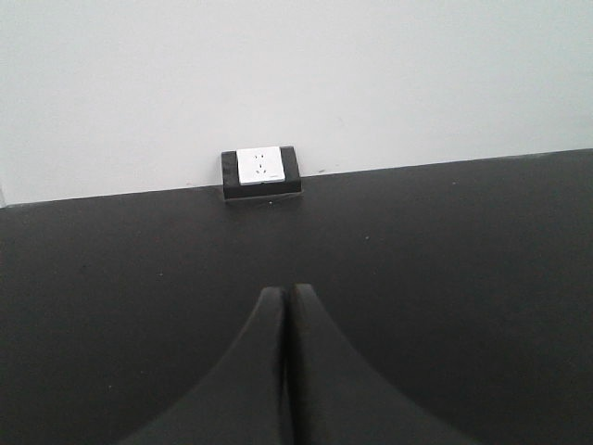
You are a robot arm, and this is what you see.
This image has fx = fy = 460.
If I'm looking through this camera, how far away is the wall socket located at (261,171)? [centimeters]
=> Maybe 84.6 cm.
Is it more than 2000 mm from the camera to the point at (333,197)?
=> no
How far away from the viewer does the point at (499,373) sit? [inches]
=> 15.7 in.
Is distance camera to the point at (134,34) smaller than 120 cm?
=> yes
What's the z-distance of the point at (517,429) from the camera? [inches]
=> Approximately 13.6 in.
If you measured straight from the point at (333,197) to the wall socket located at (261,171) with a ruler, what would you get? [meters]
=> Close to 0.143 m.
